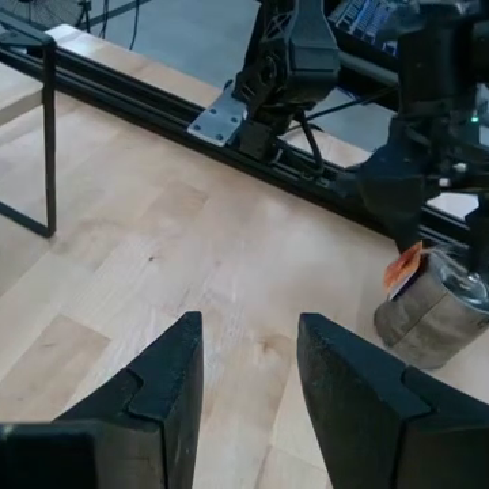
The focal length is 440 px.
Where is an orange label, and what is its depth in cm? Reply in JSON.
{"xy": [402, 266], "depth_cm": 37.3}
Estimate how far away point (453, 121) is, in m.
0.33
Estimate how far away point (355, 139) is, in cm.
67.5
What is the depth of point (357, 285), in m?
0.45
